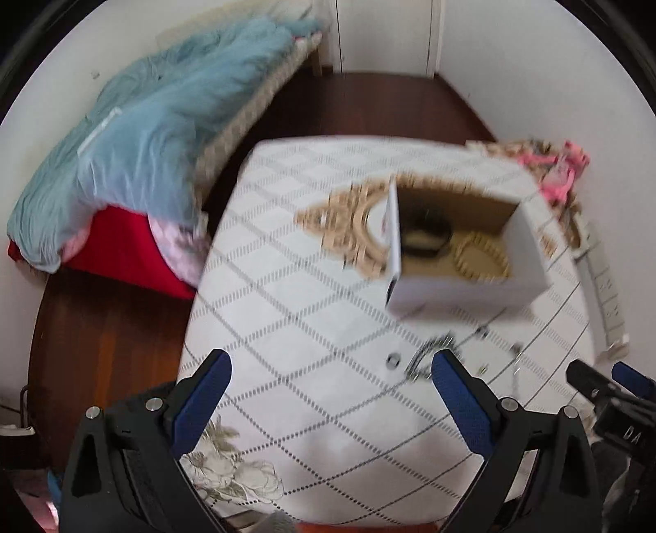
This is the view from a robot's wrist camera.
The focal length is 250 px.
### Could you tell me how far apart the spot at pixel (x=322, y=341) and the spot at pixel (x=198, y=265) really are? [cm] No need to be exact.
34 centimeters

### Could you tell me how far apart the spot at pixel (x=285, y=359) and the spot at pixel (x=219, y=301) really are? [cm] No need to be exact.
11 centimeters

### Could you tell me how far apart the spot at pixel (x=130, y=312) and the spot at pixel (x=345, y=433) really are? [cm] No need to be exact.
104 centimeters

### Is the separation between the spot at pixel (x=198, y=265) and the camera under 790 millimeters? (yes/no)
Yes

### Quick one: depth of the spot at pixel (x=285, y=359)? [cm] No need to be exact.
25 centimeters

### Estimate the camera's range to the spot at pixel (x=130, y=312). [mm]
804 millimeters

